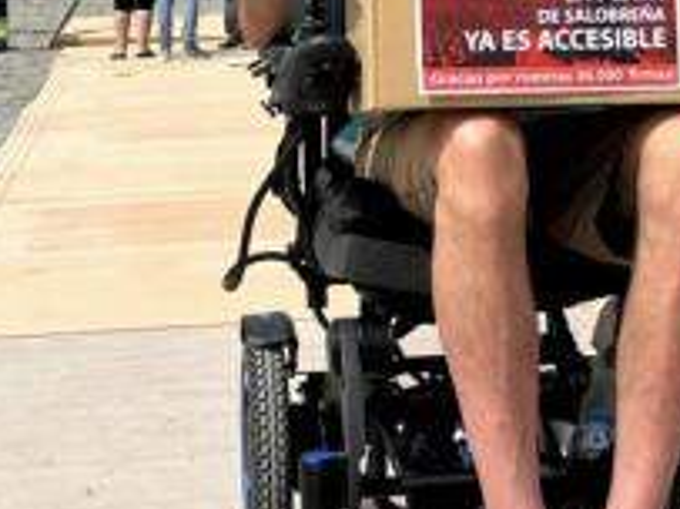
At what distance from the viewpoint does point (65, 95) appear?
11814mm

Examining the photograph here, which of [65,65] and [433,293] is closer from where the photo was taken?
[433,293]

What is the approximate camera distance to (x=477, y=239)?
99.1 inches

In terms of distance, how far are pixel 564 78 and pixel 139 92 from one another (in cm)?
945

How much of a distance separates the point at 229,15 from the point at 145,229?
816 cm

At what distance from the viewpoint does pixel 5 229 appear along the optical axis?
6.99 meters

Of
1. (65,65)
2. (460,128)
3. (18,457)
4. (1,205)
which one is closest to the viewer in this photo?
(460,128)

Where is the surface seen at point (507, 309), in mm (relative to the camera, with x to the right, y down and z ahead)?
(226, 74, 2525)

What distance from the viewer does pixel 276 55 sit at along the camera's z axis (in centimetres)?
293

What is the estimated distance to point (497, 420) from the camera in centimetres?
252

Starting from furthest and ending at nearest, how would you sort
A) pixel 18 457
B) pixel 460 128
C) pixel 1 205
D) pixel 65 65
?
pixel 65 65, pixel 1 205, pixel 18 457, pixel 460 128

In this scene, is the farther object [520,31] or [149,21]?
[149,21]

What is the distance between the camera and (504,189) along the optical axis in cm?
251

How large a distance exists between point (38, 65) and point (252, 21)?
474 inches

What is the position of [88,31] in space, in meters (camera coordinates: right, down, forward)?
(-2.48, -2.20, 17.99)

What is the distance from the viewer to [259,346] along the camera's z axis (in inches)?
119

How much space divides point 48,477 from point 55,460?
0.41ft

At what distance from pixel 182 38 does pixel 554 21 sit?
13171mm

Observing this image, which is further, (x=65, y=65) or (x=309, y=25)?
(x=65, y=65)

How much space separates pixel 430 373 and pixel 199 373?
1.66 m

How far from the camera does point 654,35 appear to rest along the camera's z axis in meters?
2.58

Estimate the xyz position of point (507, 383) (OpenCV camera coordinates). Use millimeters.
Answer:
(225, 173, 2522)

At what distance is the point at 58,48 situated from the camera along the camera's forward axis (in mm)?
16170
